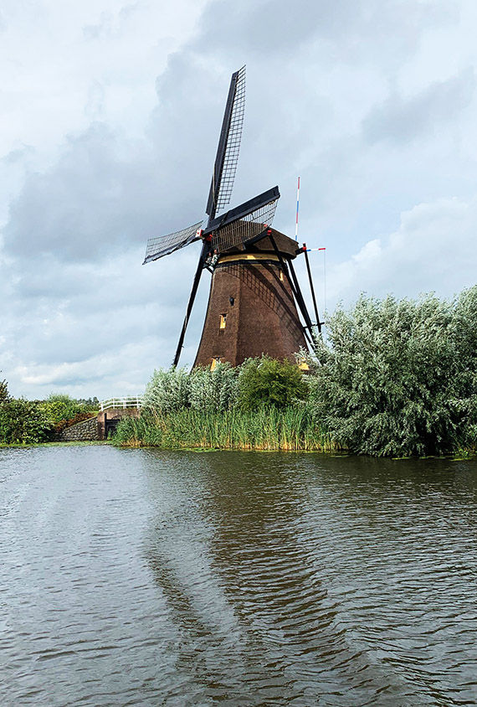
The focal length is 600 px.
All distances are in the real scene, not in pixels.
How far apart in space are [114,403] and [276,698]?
33636 mm

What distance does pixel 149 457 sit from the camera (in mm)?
19609

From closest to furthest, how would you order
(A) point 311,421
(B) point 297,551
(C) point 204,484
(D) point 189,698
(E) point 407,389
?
(D) point 189,698 → (B) point 297,551 → (C) point 204,484 → (E) point 407,389 → (A) point 311,421

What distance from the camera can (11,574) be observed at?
6246mm

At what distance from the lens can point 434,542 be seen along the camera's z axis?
265 inches

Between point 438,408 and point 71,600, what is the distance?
12.8m

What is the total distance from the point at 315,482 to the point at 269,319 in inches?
746

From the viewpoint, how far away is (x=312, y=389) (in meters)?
18.9

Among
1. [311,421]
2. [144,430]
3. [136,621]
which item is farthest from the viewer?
[144,430]

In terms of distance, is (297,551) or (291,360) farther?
(291,360)

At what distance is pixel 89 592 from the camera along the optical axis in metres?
5.46

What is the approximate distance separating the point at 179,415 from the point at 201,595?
61.9ft

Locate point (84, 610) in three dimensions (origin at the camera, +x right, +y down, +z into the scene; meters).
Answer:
(-1.29, 2.14, 5.02)

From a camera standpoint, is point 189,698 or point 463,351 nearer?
point 189,698

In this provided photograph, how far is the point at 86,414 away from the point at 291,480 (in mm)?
27678

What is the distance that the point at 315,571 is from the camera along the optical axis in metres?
5.74

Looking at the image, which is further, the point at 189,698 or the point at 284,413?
the point at 284,413

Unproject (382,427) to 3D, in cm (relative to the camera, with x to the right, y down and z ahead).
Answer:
(392, 202, 1642)

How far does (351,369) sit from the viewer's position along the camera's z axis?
56.4ft

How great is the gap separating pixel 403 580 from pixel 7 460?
65.5ft

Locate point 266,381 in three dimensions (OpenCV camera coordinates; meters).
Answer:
(1.05, 1.05, 22.50)

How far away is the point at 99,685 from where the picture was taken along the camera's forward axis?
3.62 m

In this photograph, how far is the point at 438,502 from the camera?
30.1ft
